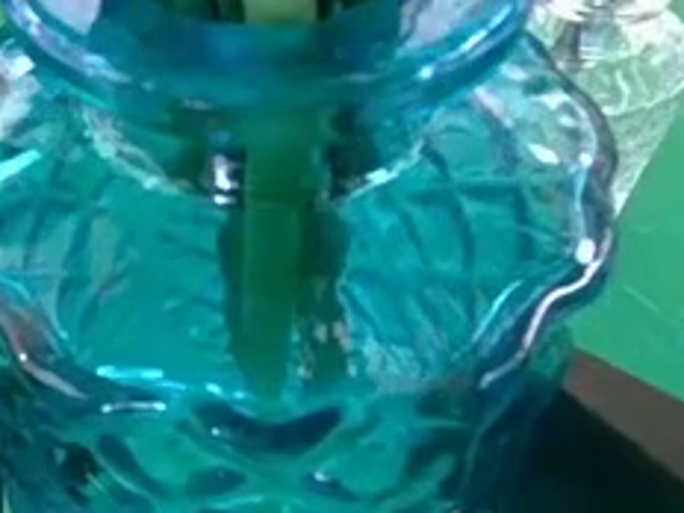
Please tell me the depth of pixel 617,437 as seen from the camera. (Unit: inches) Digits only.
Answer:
3.4
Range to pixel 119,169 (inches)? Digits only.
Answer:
2.7
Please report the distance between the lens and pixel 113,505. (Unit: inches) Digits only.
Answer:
3.1
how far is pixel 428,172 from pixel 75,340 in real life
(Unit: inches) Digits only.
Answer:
1.1
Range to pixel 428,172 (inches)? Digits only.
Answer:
2.9
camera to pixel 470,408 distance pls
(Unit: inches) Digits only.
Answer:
3.0
